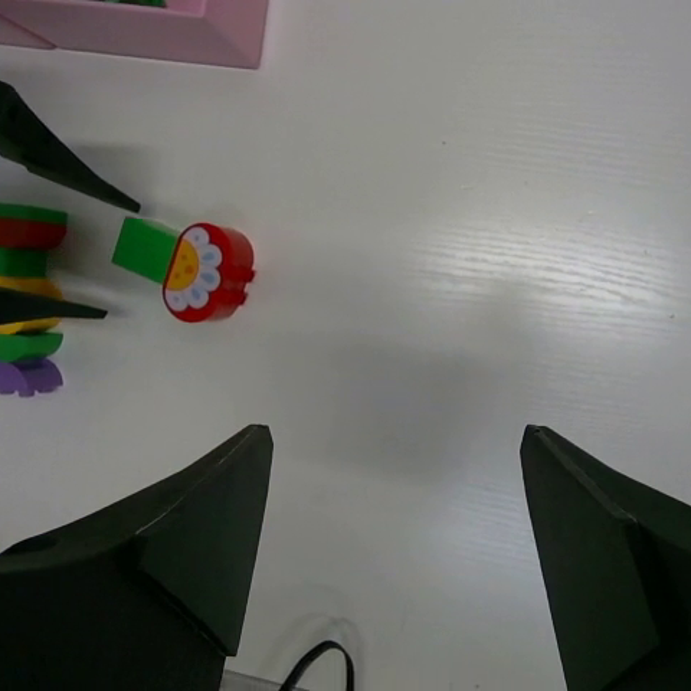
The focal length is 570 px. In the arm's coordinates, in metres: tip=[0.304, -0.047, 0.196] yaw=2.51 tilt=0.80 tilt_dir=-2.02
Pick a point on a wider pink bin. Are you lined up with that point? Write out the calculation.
Wider pink bin: pixel (212, 32)
Spot straight below the gripper: (460, 364)
Error right in the image ≈ -0.132 m
Error up in the image ≈ 0.187 m
Image right, in the arm's axes = (cos(yaw), sin(yaw)) = (cos(2.51), sin(2.51)) = (-0.807, 0.590)
Image up, in the arm's axes = (-sin(yaw), cos(yaw)) = (-0.590, -0.807)
Move = error right × image right + error up × image up = -0.132 × (-0.807, 0.590) + 0.187 × (-0.590, -0.807) = (-0.004, -0.229) m
Target = tip + move = (0.304, -0.047) + (-0.004, -0.229) = (0.300, -0.276) m
Distance to move = √((-0.004)² + (-0.229)²) = 0.229 m
Lined up (within 0.02 m)? 0.229 ≥ 0.02, so no
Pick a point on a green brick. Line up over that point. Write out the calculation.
Green brick: pixel (144, 251)
Spot straight below the gripper: (460, 364)
Error right in the image ≈ -0.194 m
Error up in the image ≈ 0.072 m
Image right, in the arm's axes = (cos(yaw), sin(yaw)) = (cos(2.51), sin(2.51)) = (-0.807, 0.590)
Image up, in the arm's axes = (-sin(yaw), cos(yaw)) = (-0.590, -0.807)
Move = error right × image right + error up × image up = -0.194 × (-0.807, 0.590) + 0.072 × (-0.590, -0.807) = (0.114, -0.173) m
Target = tip + move = (0.304, -0.047) + (0.114, -0.173) = (0.418, -0.220) m
Distance to move = √(0.114² + (-0.173)²) = 0.207 m
Lined up before the move (within 0.02 m)? 0.207 ≥ 0.02, so no
